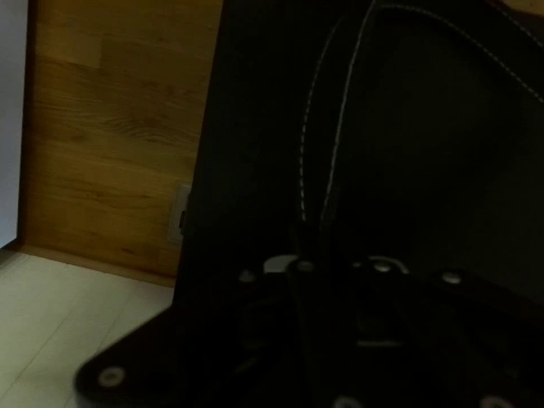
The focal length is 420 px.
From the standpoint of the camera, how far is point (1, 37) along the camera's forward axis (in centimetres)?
66.7

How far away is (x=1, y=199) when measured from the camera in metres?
0.769

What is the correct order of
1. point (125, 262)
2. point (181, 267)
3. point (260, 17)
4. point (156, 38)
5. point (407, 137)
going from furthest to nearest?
point (125, 262) > point (156, 38) > point (181, 267) > point (407, 137) > point (260, 17)

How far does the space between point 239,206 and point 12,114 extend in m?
0.605

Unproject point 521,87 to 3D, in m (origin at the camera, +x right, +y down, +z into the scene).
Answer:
(0.190, -0.089, 0.333)

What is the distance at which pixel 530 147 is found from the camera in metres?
0.351

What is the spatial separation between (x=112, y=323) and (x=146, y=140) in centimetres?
36.3

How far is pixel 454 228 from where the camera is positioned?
0.378 m

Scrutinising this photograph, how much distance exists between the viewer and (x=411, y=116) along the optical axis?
35.1 cm

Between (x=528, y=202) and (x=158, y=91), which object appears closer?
(x=528, y=202)

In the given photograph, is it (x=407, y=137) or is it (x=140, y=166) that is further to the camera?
(x=140, y=166)

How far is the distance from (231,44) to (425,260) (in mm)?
254

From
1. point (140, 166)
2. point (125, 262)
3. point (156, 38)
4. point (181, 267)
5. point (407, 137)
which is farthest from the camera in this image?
point (125, 262)

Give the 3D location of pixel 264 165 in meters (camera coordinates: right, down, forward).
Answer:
(-0.007, -0.034, 0.369)

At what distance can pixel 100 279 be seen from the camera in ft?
2.903

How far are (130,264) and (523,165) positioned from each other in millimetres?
795

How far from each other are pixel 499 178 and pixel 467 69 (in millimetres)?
96

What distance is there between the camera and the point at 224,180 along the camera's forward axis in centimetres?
37.5

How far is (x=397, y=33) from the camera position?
32.7cm

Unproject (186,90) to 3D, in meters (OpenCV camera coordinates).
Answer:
(-0.167, -0.221, 0.798)

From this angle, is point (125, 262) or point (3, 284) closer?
point (3, 284)

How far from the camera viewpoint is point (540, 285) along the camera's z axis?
0.388 meters

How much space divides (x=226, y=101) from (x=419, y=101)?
15.7cm
